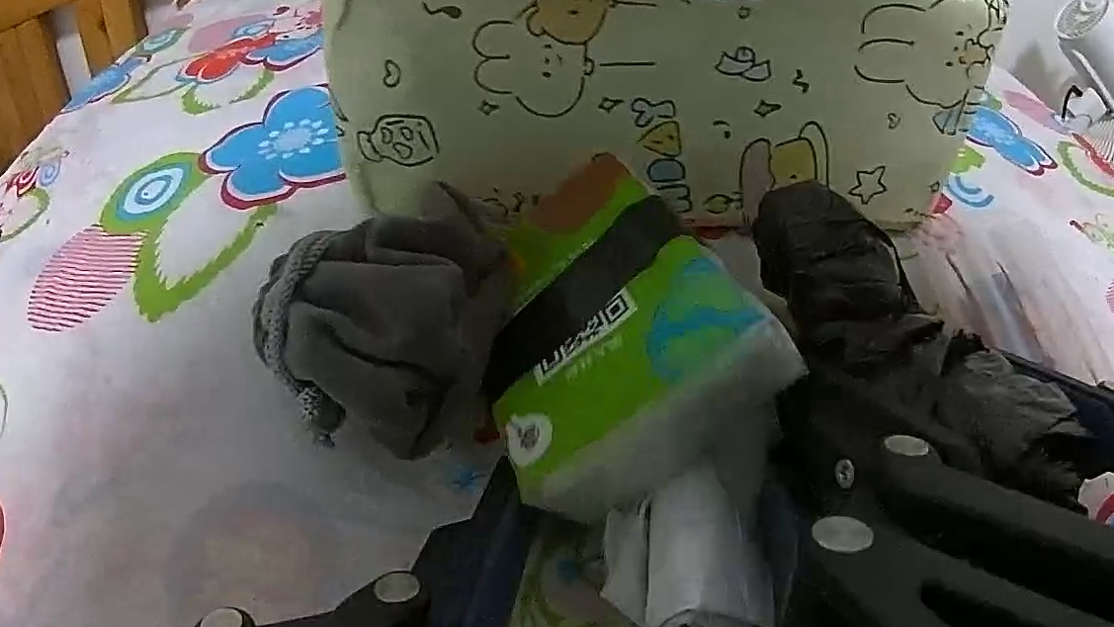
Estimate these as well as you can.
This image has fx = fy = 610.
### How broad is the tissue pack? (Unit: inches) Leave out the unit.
2.0

